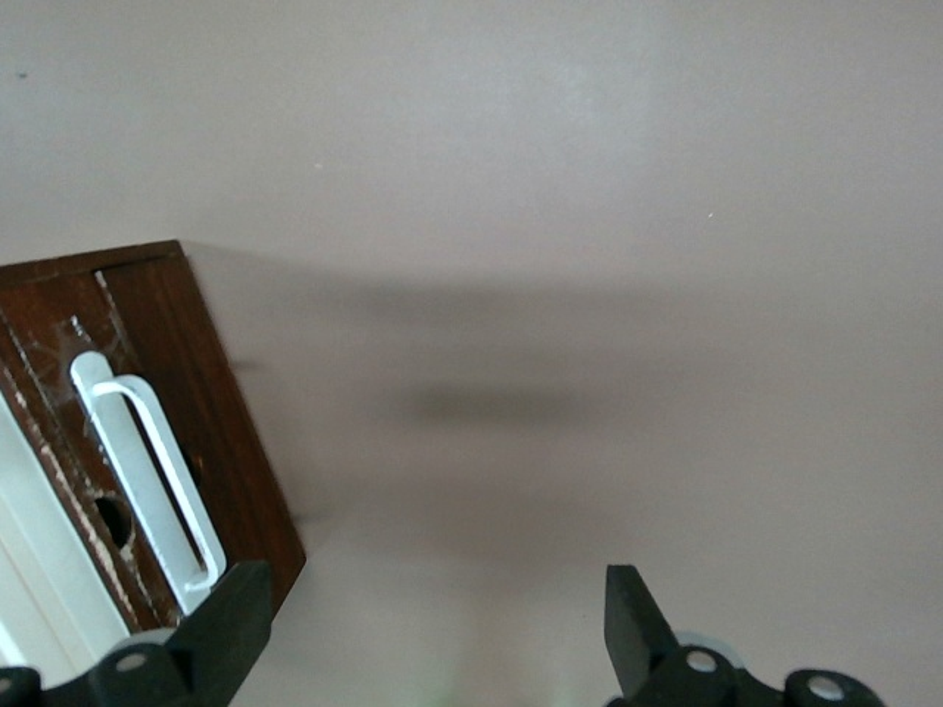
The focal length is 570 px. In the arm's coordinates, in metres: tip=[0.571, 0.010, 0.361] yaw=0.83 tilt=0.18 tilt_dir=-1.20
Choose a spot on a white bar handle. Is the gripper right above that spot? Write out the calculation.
White bar handle: pixel (146, 480)
Going straight down, the gripper lands at: (492, 289)
Error right in the picture ≈ -0.237 m
Error up in the picture ≈ -0.104 m
Picture right, in the arm's axes = (cos(yaw), sin(yaw)) = (cos(0.83), sin(0.83)) = (0.675, 0.738)
Picture up, in the arm's axes = (-sin(yaw), cos(yaw)) = (-0.738, 0.675)
Move = error right × picture right + error up × picture up = -0.237 × (0.675, 0.738) + (-0.104) × (-0.738, 0.675) = (-0.083, -0.245) m
Goal = tip + move = (0.571, 0.010) + (-0.083, -0.245) = (0.488, -0.235) m
Distance to move = √((-0.083)² + (-0.245)²) = 0.259 m
Lined up (within 0.02 m)? 0.259 ≥ 0.02, so no
